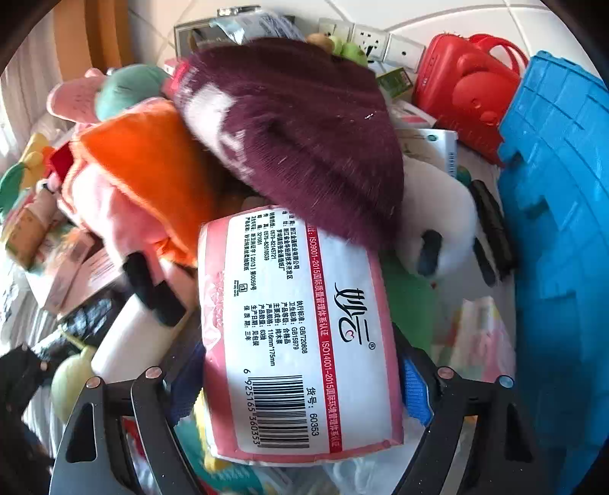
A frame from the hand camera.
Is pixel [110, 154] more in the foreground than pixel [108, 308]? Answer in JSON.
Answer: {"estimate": true}
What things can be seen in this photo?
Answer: There is a pink and white package with a barcode, a maroon fuzzy fabric item, soft toys, a red plastic case, a blue plastic bin, power sockets and assorted small packages.
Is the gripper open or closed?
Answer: Open, with its jaws apart
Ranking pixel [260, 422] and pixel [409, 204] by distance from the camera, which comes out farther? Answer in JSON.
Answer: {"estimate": "pixel [409, 204]"}
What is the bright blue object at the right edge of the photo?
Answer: It looks like a blue plastic basket or crate.
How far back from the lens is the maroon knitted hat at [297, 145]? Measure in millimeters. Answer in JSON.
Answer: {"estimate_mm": 76}
